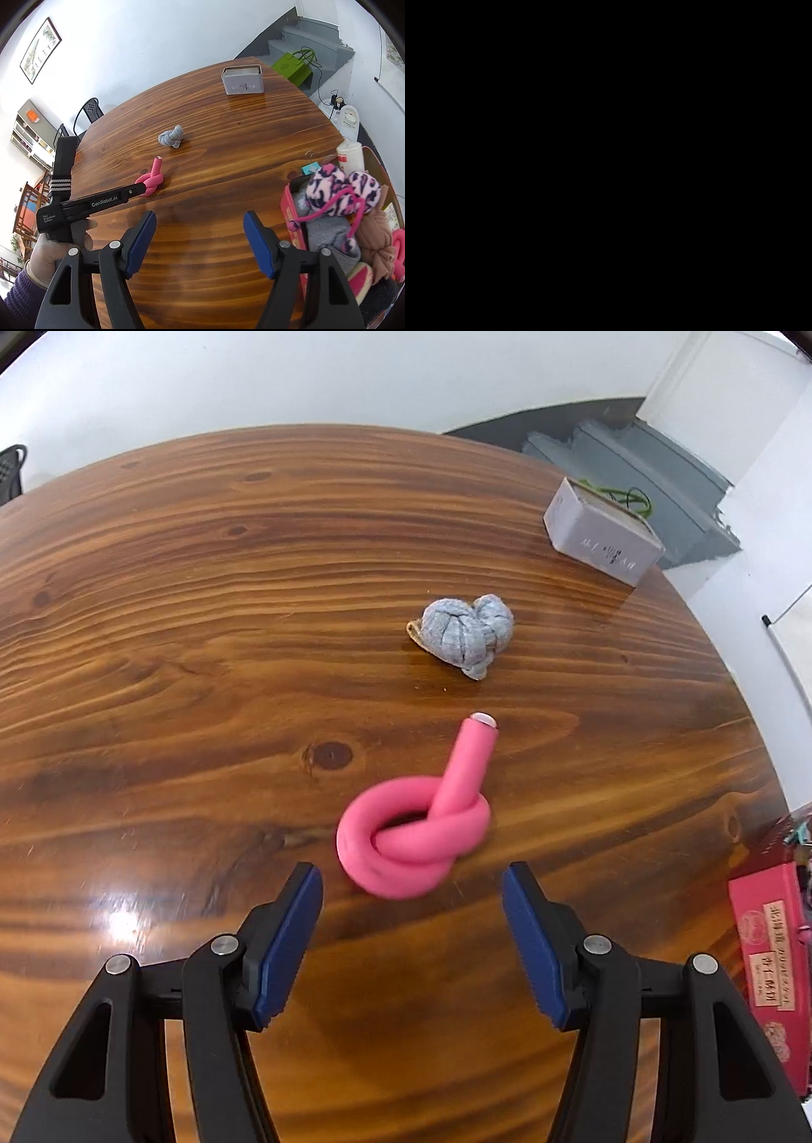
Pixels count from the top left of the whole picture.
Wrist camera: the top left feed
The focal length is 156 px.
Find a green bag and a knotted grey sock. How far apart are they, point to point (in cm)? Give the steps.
Green bag: pixel (295, 66), depth ~ 71.5 cm
Knotted grey sock: pixel (172, 138), depth ~ 31.5 cm
Difference in the image plane ~ 96.1 cm
Depth difference = 71.5 - 31.5 = 40.0 cm
Straight-line distance = sqrt(difference in the image plane**2 + depth difference**2) = sqrt(96.1**2 + 40.0**2) = 104.1 cm
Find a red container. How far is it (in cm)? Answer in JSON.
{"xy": [286, 203], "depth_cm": 16.4}
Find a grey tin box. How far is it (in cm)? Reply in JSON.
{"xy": [243, 81], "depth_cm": 33.8}
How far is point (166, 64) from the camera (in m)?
1.492
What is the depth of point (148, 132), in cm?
41.9
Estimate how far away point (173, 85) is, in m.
0.566
